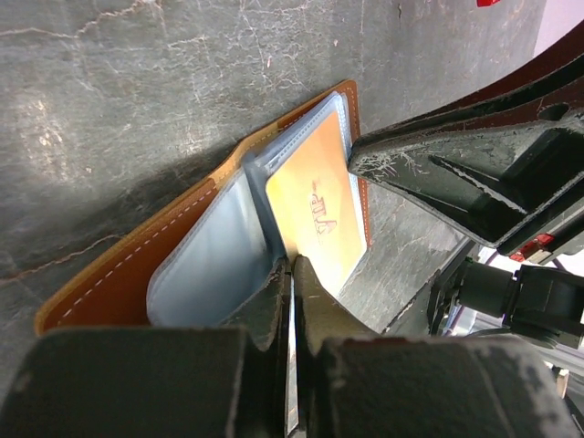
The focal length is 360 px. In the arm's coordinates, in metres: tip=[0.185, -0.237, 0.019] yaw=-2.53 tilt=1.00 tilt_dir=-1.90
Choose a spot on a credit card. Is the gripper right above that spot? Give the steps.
Credit card: pixel (315, 205)
Where the gripper would land: (267, 257)
Gap right in the image ≈ 0.014 m
Gap up in the image ≈ 0.024 m
Image right, in the arm's axes = (cos(yaw), sin(yaw)) = (cos(-2.53), sin(-2.53)) = (-0.819, -0.574)
Image up, in the arm's axes = (-sin(yaw), cos(yaw)) = (0.574, -0.819)
Move = gap right × image right + gap up × image up = 0.014 × (-0.819, -0.574) + 0.024 × (0.574, -0.819) = (0.002, -0.028) m
New position = tip + move = (0.185, -0.237) + (0.002, -0.028) = (0.187, -0.265) m
Length of the move = √(0.002² + (-0.028)²) = 0.028 m
Lined up (within 0.02 m)? 0.028 ≥ 0.02, so no
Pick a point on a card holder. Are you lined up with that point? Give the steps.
Card holder: pixel (119, 283)
Where the gripper would land: (267, 257)
Gap right in the image ≈ -0.067 m
Gap up in the image ≈ 0.020 m (measured in the arm's xy plane; from this camera angle, the point appears below the landing spot)
Image right, in the arm's axes = (cos(yaw), sin(yaw)) = (cos(-2.53), sin(-2.53)) = (-0.819, -0.574)
Image up, in the arm's axes = (-sin(yaw), cos(yaw)) = (0.574, -0.819)
Move = gap right × image right + gap up × image up = -0.067 × (-0.819, -0.574) + 0.020 × (0.574, -0.819) = (0.066, 0.022) m
New position = tip + move = (0.185, -0.237) + (0.066, 0.022) = (0.251, -0.215) m
Length of the move = √(0.066² + 0.022²) = 0.070 m
Lined up (within 0.02 m)? 0.070 ≥ 0.02, so no
